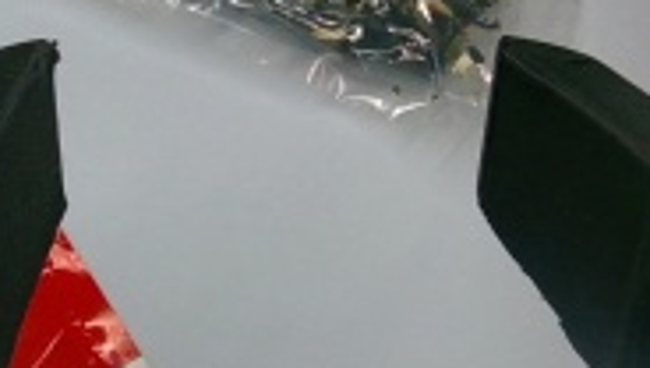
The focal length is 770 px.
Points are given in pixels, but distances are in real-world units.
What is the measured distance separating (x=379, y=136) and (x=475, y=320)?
0.267 ft

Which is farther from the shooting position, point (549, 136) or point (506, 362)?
point (506, 362)

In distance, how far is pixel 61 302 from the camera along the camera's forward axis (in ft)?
0.764

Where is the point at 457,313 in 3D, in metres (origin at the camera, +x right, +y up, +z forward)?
(0.043, -0.043, 0.267)

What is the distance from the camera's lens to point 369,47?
316 millimetres

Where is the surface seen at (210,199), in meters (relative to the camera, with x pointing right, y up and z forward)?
(-0.041, -0.006, 0.272)

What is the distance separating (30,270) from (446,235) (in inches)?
8.39

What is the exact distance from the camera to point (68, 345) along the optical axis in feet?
0.739

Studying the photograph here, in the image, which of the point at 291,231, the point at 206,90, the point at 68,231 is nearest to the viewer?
the point at 68,231

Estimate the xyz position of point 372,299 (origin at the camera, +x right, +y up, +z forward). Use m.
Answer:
(0.015, -0.038, 0.262)

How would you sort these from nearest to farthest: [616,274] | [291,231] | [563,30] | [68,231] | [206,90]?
[616,274] → [68,231] → [291,231] → [206,90] → [563,30]

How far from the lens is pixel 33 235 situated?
0.090 m

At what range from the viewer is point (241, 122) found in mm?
299

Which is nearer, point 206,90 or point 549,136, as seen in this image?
point 549,136

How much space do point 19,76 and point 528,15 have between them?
304 millimetres

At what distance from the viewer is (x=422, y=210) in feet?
0.954

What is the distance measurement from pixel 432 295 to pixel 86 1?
0.612ft

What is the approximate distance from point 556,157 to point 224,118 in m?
0.215

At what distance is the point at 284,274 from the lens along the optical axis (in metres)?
0.261

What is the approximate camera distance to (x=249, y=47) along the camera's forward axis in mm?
315

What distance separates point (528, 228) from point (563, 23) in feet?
0.948

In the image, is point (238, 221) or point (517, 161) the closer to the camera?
point (517, 161)

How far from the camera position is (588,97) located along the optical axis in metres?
0.092
